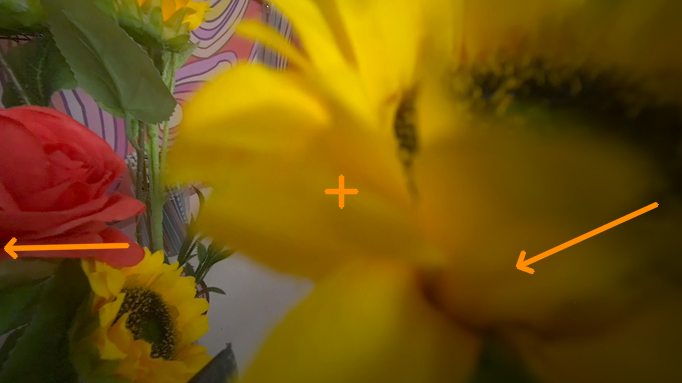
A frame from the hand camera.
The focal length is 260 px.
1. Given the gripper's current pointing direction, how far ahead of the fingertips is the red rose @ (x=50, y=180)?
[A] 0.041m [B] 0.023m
A
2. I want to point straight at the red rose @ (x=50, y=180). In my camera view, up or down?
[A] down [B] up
B
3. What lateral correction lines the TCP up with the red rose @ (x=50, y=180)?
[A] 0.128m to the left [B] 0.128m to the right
A
